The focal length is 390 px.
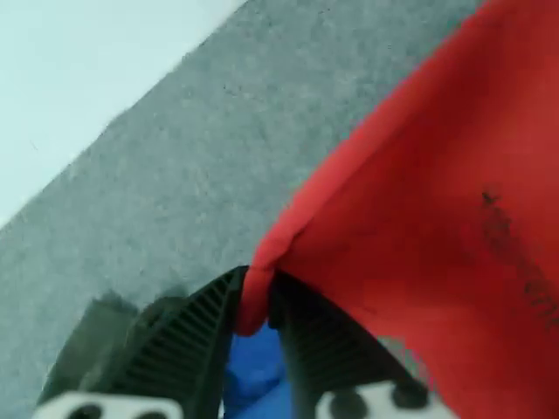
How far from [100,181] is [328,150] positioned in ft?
0.85

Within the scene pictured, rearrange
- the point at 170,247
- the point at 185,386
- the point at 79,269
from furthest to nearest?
the point at 79,269, the point at 170,247, the point at 185,386

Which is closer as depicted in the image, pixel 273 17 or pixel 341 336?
pixel 341 336

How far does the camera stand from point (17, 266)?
0.46 m

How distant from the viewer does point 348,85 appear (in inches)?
13.63

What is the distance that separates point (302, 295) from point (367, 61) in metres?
0.28

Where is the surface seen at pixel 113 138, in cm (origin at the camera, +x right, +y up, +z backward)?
(-18.6, 8.1, -44.7)

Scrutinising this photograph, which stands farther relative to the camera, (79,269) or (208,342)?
(79,269)

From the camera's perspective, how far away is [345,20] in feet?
1.20

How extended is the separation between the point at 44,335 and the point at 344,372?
424 mm

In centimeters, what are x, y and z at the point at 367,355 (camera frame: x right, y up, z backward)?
(2.0, -3.3, -9.0)

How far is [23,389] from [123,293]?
0.501ft

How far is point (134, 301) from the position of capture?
37.5 centimetres

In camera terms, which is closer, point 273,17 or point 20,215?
point 273,17

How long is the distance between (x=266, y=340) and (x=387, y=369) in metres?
0.23

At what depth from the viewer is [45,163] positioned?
1.560 feet

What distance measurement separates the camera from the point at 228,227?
35.6 cm

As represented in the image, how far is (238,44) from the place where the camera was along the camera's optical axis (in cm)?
41.1

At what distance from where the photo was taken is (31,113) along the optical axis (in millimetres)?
421

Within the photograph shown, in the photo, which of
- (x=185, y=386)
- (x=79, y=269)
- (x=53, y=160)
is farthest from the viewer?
(x=53, y=160)

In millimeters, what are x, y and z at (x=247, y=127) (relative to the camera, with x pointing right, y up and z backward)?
(-29, 79, -378)

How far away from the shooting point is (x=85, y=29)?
37.7 centimetres

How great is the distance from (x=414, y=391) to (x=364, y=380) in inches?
0.41
